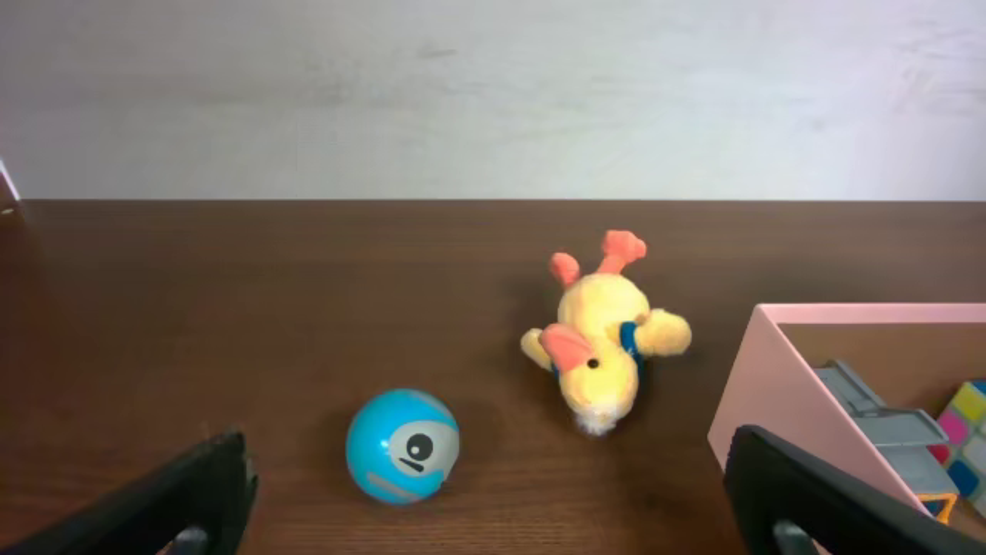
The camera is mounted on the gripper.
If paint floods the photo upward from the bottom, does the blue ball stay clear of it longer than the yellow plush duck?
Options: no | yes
no
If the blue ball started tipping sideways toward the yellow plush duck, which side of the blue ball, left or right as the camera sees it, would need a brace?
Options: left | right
right
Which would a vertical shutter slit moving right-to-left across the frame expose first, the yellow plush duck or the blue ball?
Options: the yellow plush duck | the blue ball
the yellow plush duck
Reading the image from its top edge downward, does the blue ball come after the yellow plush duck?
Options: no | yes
yes
